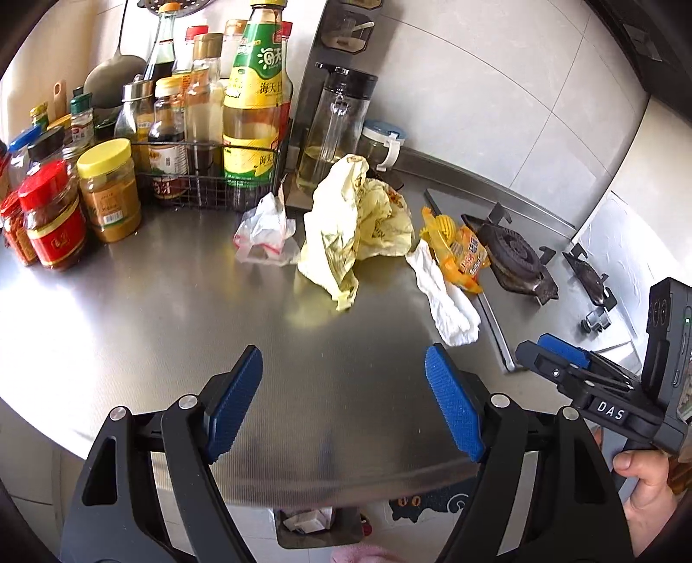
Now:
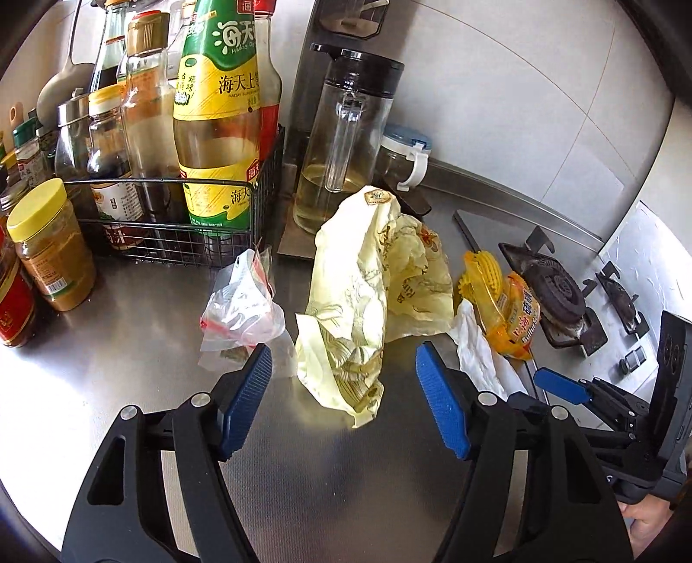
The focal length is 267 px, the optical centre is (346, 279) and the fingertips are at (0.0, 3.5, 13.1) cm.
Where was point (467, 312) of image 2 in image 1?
[423, 247]
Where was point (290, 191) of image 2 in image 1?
[293, 168]
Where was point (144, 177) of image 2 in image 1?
[196, 143]
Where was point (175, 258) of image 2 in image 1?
[210, 205]
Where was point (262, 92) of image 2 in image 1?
[283, 93]
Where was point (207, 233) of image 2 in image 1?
[239, 184]
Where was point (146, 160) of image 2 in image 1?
[198, 132]
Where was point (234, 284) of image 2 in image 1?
[259, 213]
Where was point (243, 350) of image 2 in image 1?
[264, 252]
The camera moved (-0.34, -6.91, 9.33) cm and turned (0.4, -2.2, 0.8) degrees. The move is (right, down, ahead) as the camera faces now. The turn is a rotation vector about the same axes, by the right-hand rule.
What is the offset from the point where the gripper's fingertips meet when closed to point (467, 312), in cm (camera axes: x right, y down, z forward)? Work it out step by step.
Match in image 1: (423, 247)
Lens distortion: small
With the camera's turn undone = (423, 247) rotated by (-0.4, 2.2, -0.8) degrees = (434, 247)
Parallax in y = 247 - 312 = -65 px
Pixels from centre = 247 - 279 = -32 px
Depth = (focal length * move down - pixels from centre * move ahead) / parallax = (267 * (-6.91) - (-32) * 9.33) / (-65) = (-1844.97 - (-298.56)) / (-65) = -1546.41 / (-65) = 23.8 cm
Right of the camera: about 11.7 cm
Down from the camera: about 3.2 cm
From the fingertips = (right, down, depth) - fingertips = (11.7, 3.2, 23.8) - (0.0, 3.5, 13.1) = (11.7, -0.3, 10.7) cm
Between the fingers? no
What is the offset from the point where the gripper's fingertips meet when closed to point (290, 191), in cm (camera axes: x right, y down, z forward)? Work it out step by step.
Match in image 1: (293, 168)
Lens distortion: too large to triangulate
Estimated depth: about 32.6 cm
Right of the camera: about -7.2 cm
Down from the camera: about -11.3 cm
From the fingertips = (right, down, depth) - fingertips = (-7.2, -11.3, 32.6) - (0.0, 3.5, 13.1) = (-7.2, -14.8, 19.5) cm
Between the fingers? no
